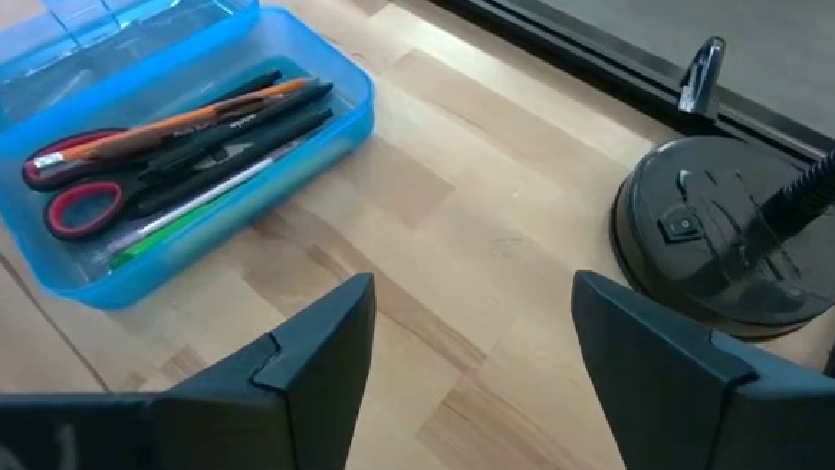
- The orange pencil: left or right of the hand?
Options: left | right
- left
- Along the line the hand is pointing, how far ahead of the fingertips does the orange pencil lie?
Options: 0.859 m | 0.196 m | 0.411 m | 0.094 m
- 0.196 m
